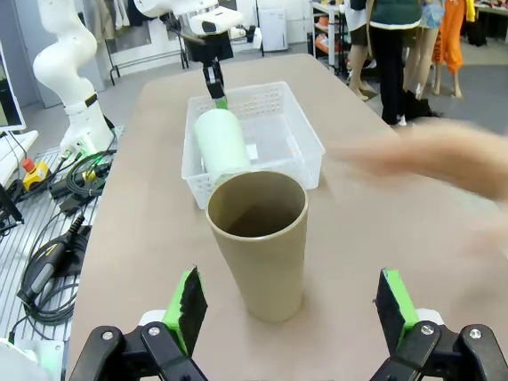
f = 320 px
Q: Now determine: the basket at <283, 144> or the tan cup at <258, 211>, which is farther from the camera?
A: the basket
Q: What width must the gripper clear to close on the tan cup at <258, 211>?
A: about 7 cm
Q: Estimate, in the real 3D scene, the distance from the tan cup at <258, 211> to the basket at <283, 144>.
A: about 32 cm
